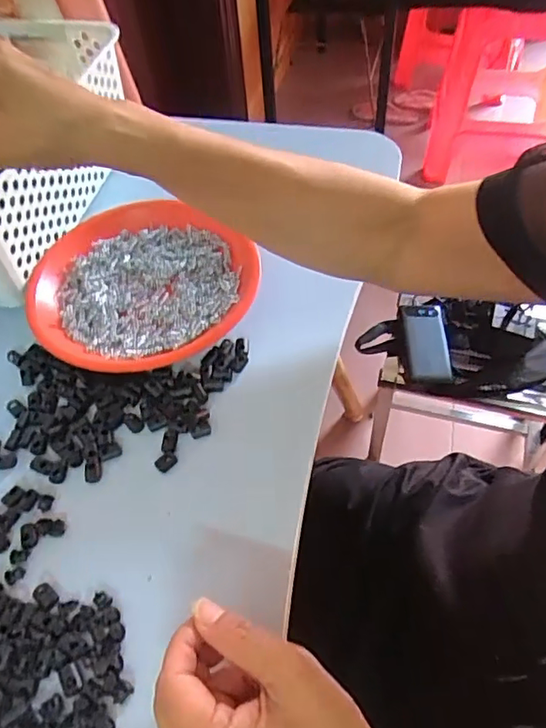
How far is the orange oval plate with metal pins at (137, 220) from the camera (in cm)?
47.8
